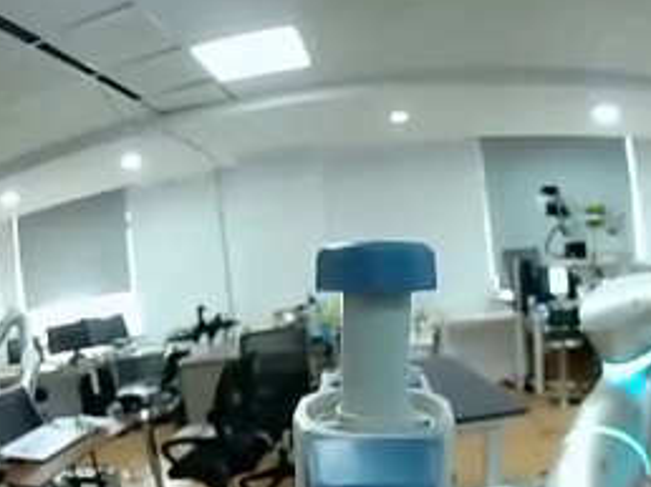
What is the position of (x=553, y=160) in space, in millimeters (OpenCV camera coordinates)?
(2311, -958, 5190)

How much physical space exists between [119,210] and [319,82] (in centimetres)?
288.5

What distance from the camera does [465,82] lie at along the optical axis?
11.867 ft

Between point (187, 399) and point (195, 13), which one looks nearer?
point (195, 13)

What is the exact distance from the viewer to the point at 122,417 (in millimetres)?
2295

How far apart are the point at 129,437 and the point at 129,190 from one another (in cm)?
258.4

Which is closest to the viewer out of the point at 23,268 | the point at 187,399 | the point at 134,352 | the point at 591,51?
the point at 591,51

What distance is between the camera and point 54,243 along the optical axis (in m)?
5.58

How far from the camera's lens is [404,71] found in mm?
3640

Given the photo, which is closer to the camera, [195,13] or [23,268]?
[195,13]

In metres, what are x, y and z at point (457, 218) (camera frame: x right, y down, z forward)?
(1.298, -0.277, 5.230)

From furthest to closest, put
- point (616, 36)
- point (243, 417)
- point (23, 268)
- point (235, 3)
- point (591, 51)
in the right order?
point (23, 268) → point (591, 51) → point (616, 36) → point (243, 417) → point (235, 3)

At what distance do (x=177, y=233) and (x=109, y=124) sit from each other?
5.913 ft

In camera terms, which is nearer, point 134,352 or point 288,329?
point 288,329

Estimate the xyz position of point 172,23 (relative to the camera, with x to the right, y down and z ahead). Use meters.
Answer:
(-0.773, -1.156, 2.512)

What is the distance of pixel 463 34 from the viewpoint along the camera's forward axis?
3.00 m

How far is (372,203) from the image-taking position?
17.341 ft

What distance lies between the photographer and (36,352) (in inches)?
118.53

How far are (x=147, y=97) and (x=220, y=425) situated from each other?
2.29 meters

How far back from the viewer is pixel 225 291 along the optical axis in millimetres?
5364

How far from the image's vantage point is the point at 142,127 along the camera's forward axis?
387.0 centimetres

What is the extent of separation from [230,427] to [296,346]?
38.49 inches

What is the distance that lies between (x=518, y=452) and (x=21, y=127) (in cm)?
411.7
